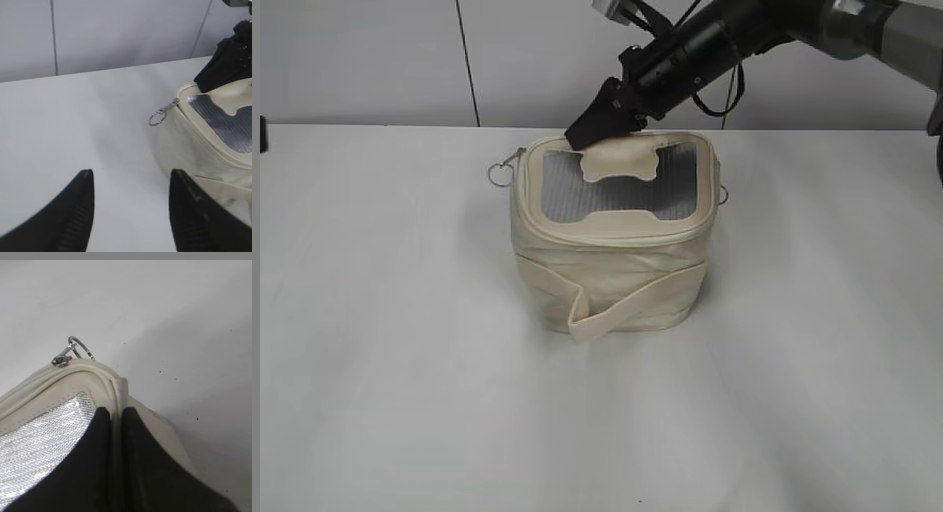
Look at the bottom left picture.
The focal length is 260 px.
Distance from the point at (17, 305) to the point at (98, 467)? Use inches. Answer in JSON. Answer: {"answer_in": 14.6}
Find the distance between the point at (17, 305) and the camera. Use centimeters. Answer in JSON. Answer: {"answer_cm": 37.9}
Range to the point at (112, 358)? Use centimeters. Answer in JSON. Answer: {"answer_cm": 26.7}
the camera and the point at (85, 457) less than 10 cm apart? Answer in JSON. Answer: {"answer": true}
